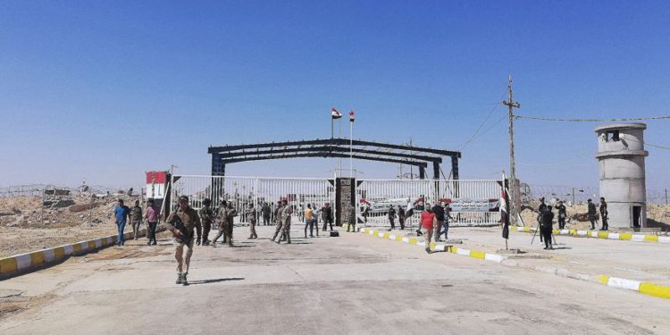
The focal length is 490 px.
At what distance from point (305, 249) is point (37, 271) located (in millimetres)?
7810

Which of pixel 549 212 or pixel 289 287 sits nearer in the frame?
pixel 289 287

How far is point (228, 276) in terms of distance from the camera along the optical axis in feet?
33.2

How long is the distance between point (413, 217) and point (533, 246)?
15.2m

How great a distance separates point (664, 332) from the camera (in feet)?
18.3

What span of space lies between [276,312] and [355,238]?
1653 centimetres

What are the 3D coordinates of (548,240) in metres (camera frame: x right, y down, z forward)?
(6.91, 2.37, 15.93)

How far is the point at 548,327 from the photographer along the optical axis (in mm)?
5719

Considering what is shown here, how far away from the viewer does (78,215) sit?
35.6 metres

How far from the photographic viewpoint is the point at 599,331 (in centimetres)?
554

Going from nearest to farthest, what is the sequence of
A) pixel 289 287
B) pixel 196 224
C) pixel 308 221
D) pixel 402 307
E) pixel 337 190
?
1. pixel 402 307
2. pixel 289 287
3. pixel 196 224
4. pixel 308 221
5. pixel 337 190

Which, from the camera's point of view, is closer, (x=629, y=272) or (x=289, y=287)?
(x=289, y=287)

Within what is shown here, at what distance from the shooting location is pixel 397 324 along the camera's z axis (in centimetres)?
576

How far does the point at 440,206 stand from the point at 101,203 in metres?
34.6

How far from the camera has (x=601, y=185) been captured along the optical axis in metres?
25.9

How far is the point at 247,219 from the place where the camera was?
32438 millimetres

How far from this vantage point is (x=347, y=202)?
1221 inches

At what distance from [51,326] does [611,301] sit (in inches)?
310

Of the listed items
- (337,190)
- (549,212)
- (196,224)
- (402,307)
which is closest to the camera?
(402,307)

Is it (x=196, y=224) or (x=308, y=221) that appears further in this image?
(x=308, y=221)

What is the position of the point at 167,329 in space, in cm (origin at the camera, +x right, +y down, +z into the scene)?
(-193, 186, 565)

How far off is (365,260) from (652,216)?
97.1 feet

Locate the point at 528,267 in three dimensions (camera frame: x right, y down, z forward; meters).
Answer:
(4.66, 2.41, 11.84)
